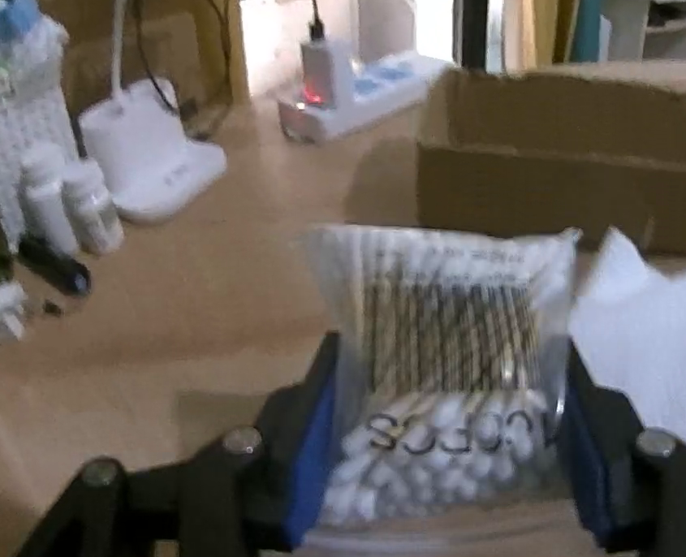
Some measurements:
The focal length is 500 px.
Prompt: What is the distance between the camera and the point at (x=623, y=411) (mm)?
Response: 81 mm

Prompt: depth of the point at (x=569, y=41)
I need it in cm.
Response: 97.6 cm

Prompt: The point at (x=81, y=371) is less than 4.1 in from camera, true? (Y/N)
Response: N

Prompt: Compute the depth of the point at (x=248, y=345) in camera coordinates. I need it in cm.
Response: 26.4 cm

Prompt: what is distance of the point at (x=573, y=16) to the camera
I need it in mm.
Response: 938 mm

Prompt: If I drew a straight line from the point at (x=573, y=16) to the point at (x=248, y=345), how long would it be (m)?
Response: 1.086 m

